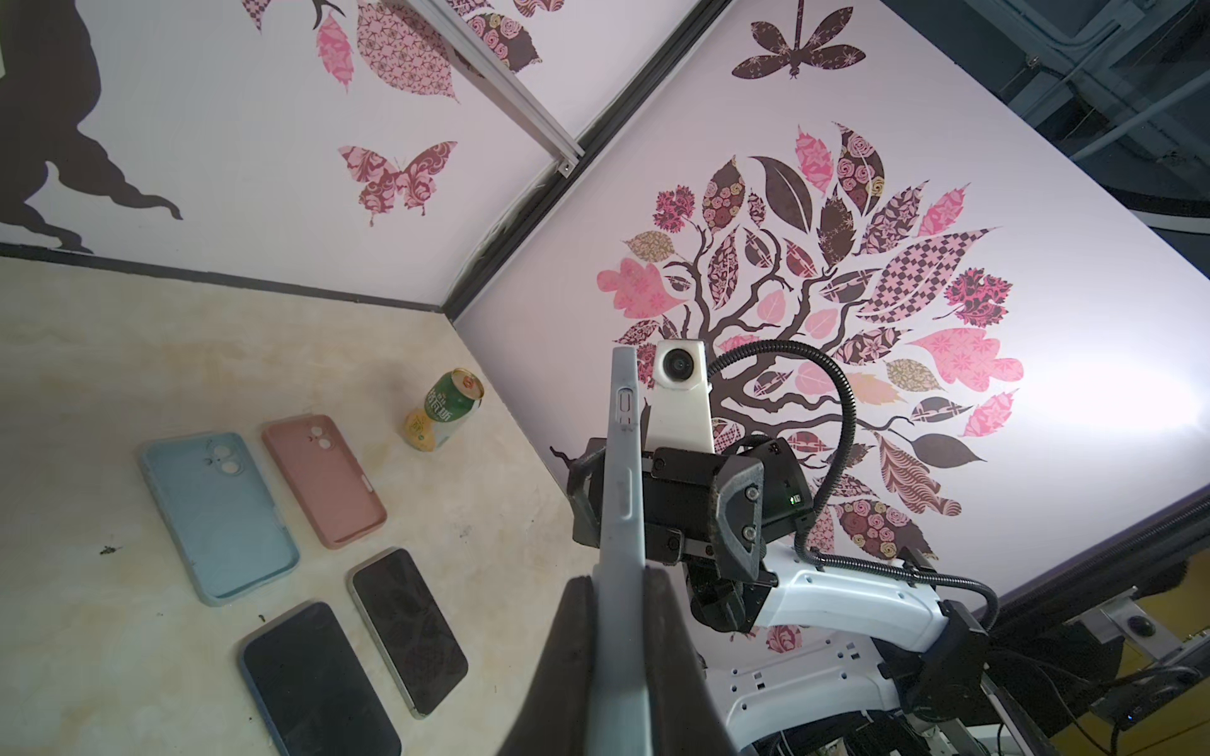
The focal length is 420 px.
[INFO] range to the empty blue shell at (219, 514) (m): 0.38
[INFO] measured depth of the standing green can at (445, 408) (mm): 581
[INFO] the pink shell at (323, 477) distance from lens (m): 0.48
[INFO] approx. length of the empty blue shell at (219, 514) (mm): 152
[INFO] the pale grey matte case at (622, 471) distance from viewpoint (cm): 12
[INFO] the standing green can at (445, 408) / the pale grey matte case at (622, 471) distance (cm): 51
